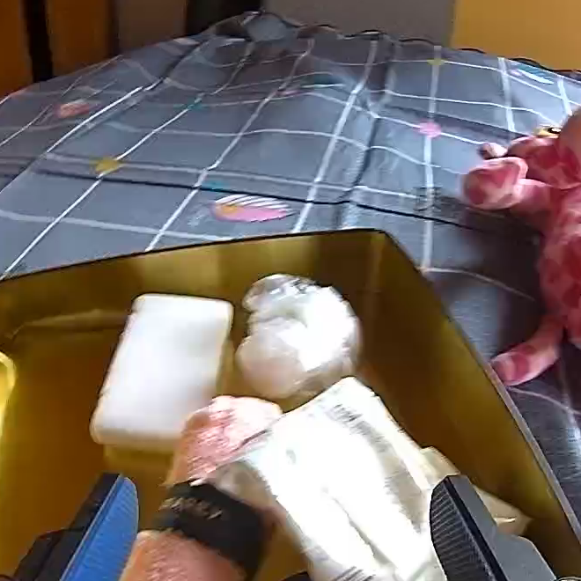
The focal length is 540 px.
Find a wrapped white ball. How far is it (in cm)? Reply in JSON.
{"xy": [300, 334], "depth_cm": 27.1}
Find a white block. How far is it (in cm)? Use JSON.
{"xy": [162, 371], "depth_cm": 27.9}
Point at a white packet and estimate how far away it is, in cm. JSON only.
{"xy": [357, 506], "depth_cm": 18.8}
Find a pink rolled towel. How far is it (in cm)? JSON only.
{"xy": [190, 569], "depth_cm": 18.7}
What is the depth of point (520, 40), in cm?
81.1
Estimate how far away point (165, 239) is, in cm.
41.7
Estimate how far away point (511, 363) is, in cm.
29.7
